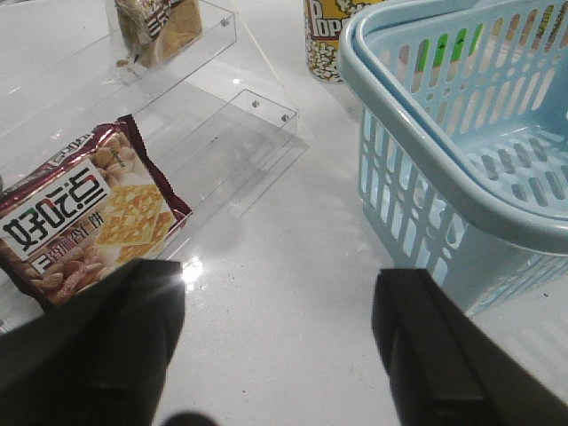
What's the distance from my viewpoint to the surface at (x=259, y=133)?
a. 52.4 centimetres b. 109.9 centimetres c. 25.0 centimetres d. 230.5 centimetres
a
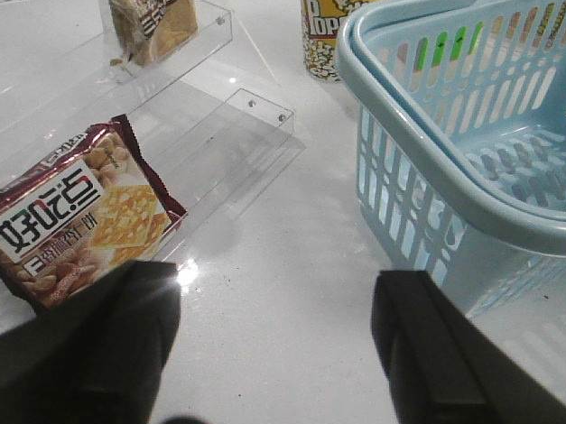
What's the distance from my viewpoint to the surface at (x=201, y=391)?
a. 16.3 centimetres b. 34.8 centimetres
b
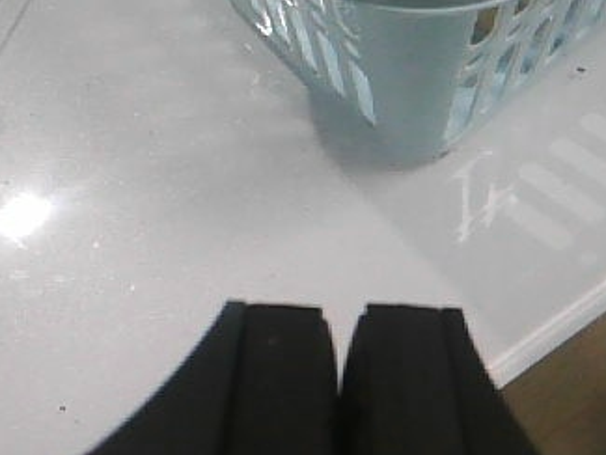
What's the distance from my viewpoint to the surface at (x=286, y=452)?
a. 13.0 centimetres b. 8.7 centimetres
b
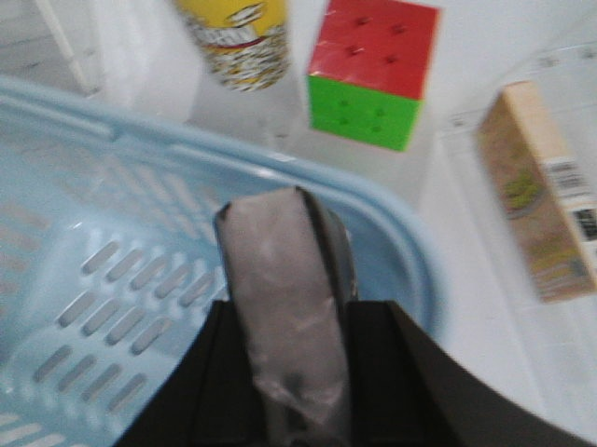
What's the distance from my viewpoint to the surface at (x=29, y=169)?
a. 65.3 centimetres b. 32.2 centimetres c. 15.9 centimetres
b
